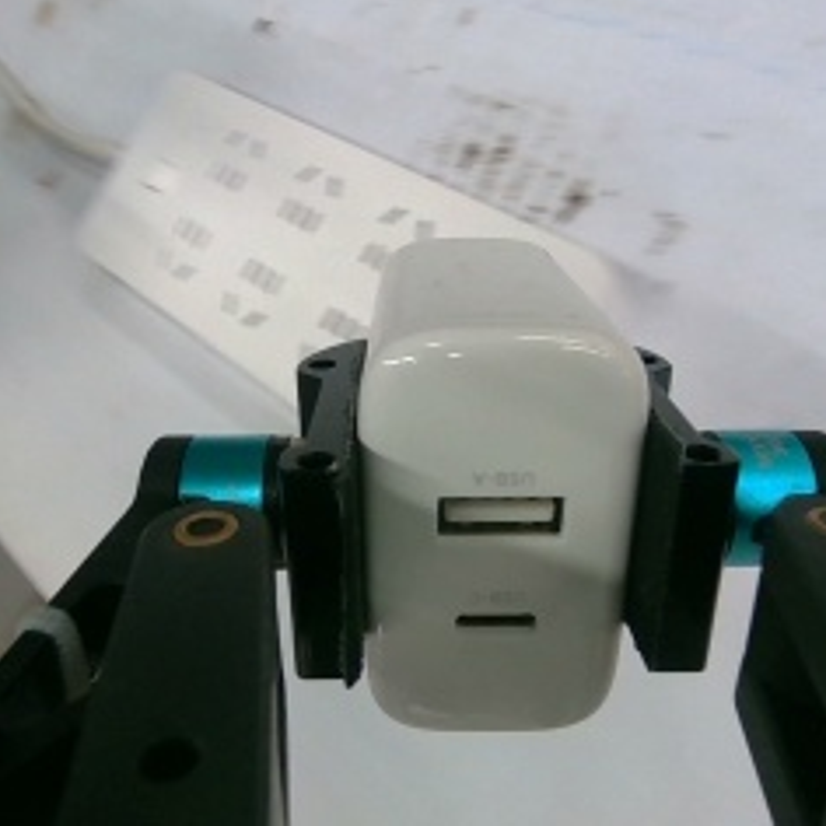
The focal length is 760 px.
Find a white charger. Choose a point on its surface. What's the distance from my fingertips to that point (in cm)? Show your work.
Where the fingertips would meet: at (461, 449), depth ≈ 11.2 cm
White charger: at (502, 411), depth ≈ 8.5 cm
Ahead = object depth - fingertip depth = 8.5 - 11.2 = -2.7 cm
Right of the fingertips ≈ 0.2 cm
Down from the fingertips ≈ -0.6 cm
Distance = sqrt(ahead^2 + right^2 + down^2) = sqrt((-2.7)^2 + 0.2^2 + (-0.6)^2) = 2.8 cm
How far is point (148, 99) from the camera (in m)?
0.363
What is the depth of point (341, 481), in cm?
8.1
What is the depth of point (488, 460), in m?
0.087
